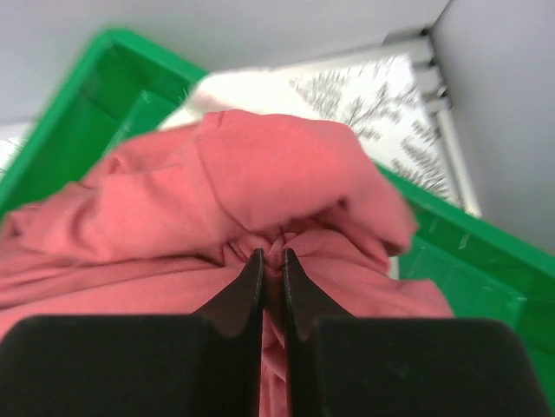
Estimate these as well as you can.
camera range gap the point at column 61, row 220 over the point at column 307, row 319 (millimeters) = 119
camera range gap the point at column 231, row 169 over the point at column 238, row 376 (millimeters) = 85
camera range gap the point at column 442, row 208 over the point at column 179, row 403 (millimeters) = 172
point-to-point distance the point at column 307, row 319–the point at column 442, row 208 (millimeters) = 165
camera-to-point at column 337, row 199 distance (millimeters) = 139
